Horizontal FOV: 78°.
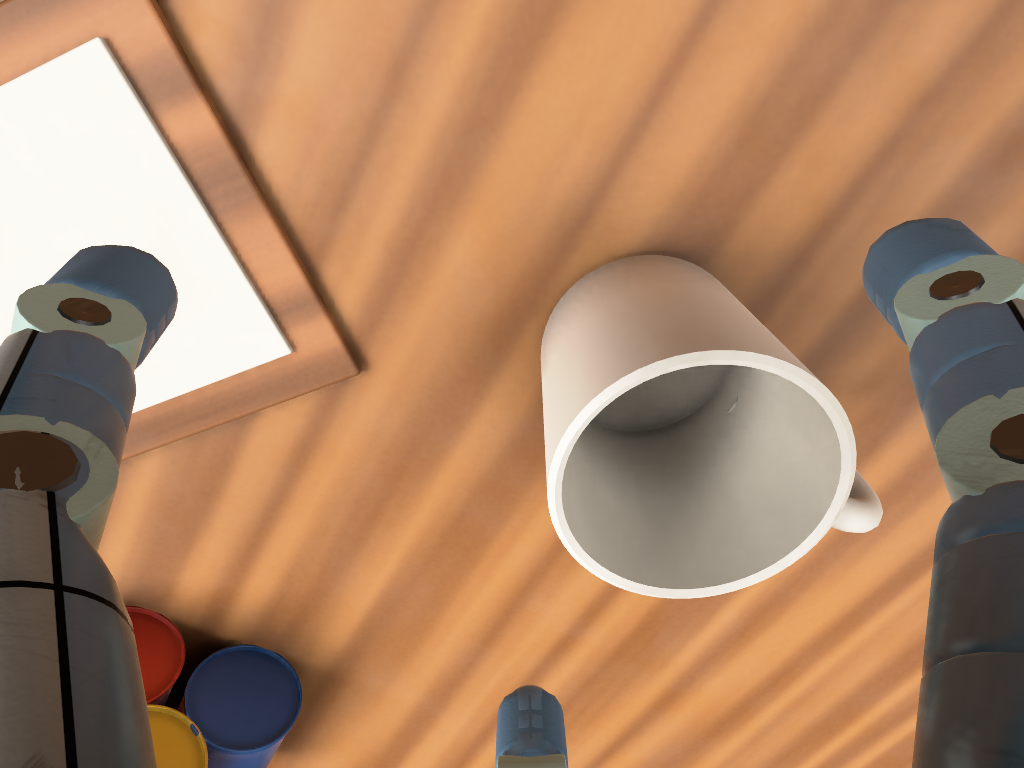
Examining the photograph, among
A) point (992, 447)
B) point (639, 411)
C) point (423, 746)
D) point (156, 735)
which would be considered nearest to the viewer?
point (992, 447)

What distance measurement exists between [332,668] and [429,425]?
0.17 metres

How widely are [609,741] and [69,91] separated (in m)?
0.42

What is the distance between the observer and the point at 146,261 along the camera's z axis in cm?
11.0

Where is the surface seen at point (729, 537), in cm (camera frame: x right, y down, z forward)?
(7.2, 5.1, 20.8)

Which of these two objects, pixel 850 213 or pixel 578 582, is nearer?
pixel 850 213

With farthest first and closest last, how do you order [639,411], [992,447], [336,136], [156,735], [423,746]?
1. [423,746]
2. [156,735]
3. [639,411]
4. [336,136]
5. [992,447]

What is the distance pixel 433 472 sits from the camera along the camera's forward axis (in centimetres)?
29.0

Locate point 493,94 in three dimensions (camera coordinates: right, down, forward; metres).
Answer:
(-0.006, -0.100, 0.216)

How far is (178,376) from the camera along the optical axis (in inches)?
10.11

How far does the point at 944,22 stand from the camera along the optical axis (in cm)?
20.6

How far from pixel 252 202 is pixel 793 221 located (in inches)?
7.90

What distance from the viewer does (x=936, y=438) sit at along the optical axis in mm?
78

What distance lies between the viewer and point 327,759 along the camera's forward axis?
1.289 ft

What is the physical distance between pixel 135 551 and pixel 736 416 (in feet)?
0.96

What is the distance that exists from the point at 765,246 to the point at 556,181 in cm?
8.5

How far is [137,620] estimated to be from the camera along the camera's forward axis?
0.33 meters

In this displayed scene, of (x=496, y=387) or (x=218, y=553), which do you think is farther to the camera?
(x=218, y=553)

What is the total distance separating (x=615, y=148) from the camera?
224mm

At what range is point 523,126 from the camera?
0.22 metres

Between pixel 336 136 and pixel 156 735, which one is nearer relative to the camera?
pixel 336 136

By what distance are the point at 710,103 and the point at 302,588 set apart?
11.43 inches

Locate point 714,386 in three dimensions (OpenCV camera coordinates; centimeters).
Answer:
(8.5, 0.1, 26.3)
